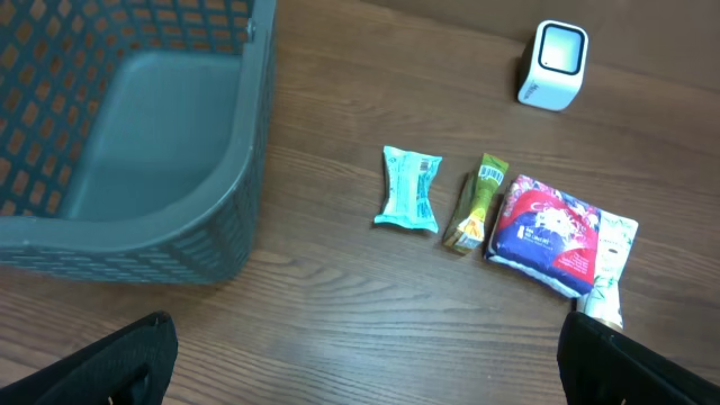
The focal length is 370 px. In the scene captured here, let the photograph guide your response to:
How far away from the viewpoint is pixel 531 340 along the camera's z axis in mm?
464

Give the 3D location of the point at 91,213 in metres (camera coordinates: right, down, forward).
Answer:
(-0.333, 0.012, 0.446)

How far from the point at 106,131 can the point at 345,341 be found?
16.84 inches

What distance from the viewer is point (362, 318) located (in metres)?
0.453

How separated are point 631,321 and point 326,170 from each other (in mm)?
469

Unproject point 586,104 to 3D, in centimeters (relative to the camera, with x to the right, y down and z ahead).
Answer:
(41.2, -18.3, 66.5)

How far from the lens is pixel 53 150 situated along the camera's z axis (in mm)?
415

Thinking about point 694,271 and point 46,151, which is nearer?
point 46,151

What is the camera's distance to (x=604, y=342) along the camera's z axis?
73 mm

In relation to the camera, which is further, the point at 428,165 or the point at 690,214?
the point at 690,214

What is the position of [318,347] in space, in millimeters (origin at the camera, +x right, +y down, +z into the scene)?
(-51, 170, 433)

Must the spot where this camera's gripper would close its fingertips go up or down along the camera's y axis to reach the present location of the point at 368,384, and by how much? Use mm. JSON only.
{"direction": "down", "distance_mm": 175}

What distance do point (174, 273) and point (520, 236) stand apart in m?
0.396

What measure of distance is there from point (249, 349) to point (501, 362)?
12.02 inches

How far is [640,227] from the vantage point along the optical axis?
55.8 cm

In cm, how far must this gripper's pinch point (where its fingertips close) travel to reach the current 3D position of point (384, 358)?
37.4

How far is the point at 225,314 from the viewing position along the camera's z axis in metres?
0.437

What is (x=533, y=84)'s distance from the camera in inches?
23.95

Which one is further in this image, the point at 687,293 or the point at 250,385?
the point at 687,293

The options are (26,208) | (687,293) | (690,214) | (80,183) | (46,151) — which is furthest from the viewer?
(690,214)

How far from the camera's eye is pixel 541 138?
0.614 meters

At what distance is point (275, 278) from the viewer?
1.518 ft

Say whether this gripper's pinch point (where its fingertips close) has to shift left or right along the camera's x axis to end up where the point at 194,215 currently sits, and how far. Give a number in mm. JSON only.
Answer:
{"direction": "left", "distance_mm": 88}

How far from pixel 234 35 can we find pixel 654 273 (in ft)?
2.313

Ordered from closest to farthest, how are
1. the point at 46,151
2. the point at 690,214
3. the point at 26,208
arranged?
the point at 26,208
the point at 46,151
the point at 690,214

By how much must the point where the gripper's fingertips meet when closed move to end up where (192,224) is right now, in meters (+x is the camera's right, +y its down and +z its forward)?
(-0.087, -0.023, 0.095)

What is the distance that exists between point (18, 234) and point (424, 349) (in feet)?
1.305
